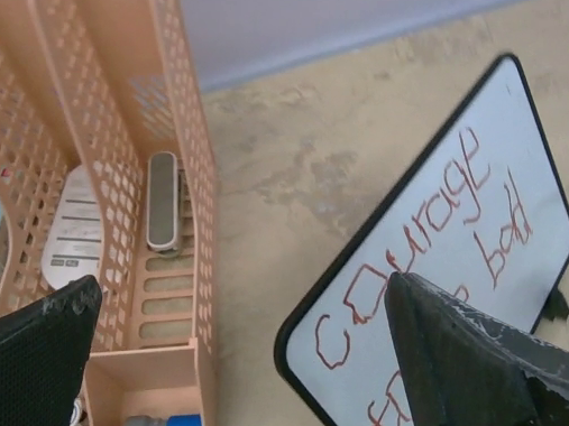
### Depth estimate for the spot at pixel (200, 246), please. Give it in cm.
roughly 42.1 cm

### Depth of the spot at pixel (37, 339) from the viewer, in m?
roughly 0.100 m

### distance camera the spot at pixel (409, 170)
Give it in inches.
roughly 11.8 in

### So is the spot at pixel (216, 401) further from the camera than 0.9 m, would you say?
no

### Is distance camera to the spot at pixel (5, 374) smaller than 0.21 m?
yes

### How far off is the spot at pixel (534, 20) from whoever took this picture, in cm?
roughly 71.3 cm

